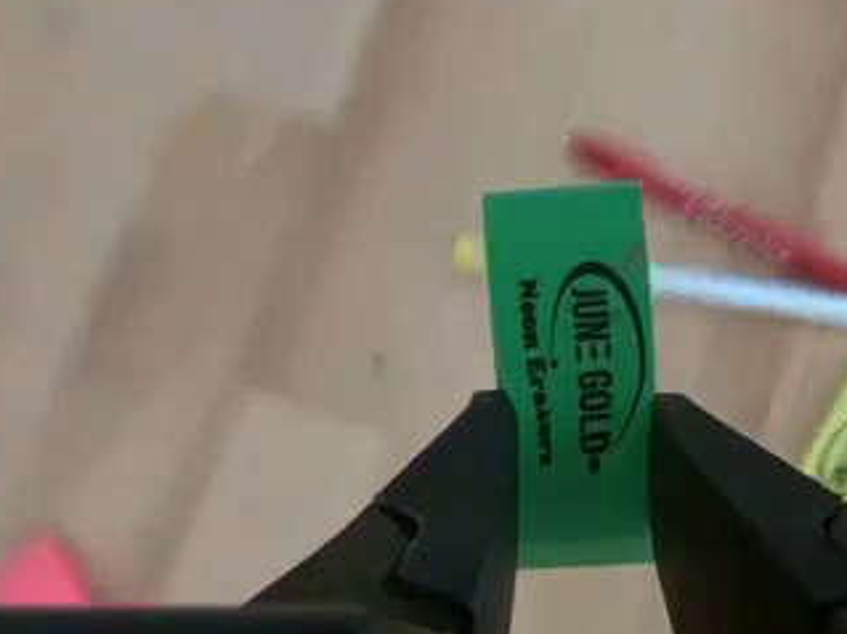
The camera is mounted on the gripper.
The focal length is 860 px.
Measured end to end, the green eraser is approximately 47 millimetres.
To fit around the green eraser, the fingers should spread 19 millimetres.
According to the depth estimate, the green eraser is 105 millimetres from the camera.
